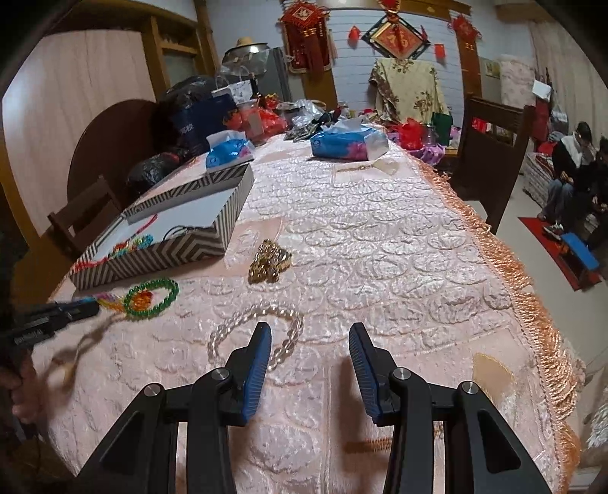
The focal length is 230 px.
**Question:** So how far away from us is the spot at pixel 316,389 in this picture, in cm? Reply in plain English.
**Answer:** The spot at pixel 316,389 sits about 12cm away.

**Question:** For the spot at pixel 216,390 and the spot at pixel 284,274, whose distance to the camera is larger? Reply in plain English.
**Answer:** The spot at pixel 284,274 is the farther one.

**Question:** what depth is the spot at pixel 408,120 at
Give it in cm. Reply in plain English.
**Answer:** The depth is 136cm.

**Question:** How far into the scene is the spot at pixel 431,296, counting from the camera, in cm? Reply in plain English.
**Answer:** The camera is 15cm from the spot at pixel 431,296.

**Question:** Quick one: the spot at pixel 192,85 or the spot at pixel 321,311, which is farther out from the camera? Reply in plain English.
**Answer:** The spot at pixel 192,85 is deeper.

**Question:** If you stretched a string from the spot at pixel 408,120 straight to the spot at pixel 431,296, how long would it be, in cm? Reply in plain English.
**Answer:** I'd say 178cm.

